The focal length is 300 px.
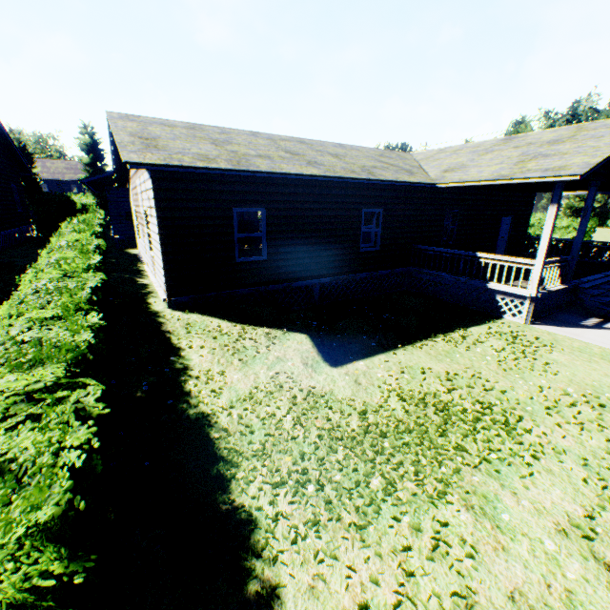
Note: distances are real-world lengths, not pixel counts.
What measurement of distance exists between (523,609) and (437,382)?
4002 mm

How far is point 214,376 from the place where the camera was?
21.0ft

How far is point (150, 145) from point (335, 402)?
7770 mm

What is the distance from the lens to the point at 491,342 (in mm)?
8617

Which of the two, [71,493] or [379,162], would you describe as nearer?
[71,493]

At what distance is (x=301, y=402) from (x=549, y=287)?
9.67 meters

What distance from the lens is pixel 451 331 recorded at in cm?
919

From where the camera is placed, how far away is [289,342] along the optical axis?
26.0 ft

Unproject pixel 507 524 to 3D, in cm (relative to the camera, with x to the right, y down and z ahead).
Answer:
(244, 264, 367)

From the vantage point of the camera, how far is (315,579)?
122 inches

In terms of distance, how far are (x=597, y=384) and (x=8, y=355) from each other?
34.6ft

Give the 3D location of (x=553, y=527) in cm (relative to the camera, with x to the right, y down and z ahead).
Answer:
(297, 266, 364)

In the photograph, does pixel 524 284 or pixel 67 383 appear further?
pixel 524 284

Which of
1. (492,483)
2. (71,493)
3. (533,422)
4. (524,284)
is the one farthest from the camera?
(524,284)

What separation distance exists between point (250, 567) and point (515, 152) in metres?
14.6

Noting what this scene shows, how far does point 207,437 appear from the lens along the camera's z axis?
193 inches

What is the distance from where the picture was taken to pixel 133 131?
29.3 feet

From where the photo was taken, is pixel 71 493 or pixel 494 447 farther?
pixel 494 447

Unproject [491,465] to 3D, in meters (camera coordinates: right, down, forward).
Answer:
(2.75, 2.37, 4.51)

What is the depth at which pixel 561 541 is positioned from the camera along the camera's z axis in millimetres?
3486

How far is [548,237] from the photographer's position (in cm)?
909

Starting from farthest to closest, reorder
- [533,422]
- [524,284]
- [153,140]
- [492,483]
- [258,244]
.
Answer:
[258,244] → [524,284] → [153,140] → [533,422] → [492,483]

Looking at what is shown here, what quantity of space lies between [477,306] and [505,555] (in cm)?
991
